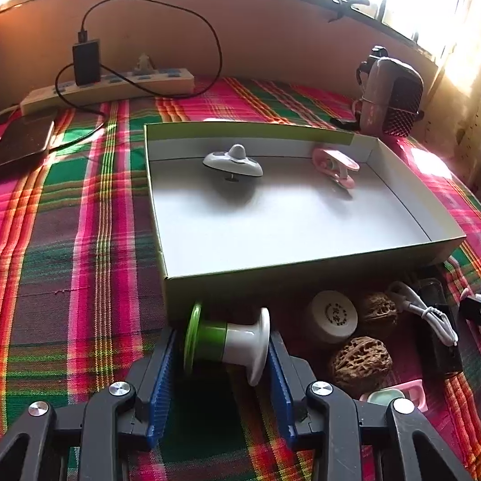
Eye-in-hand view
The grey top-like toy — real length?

~4 centimeters

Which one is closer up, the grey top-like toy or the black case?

the black case

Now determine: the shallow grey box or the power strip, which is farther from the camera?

the power strip

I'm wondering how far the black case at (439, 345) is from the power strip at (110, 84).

~44 centimeters

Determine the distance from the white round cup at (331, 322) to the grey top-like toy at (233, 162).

~13 centimeters

